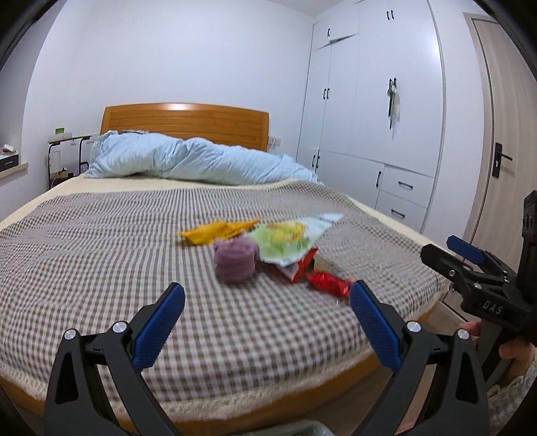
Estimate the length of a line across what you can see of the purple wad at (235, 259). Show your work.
Actual span ≈ 7.6 cm
Edges: (232, 237), (240, 283)
Span in the image = √((240 - 232)² + (283 - 237)²) = 47 px
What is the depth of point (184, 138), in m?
1.794
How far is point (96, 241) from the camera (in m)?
0.345
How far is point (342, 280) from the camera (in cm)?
32.2
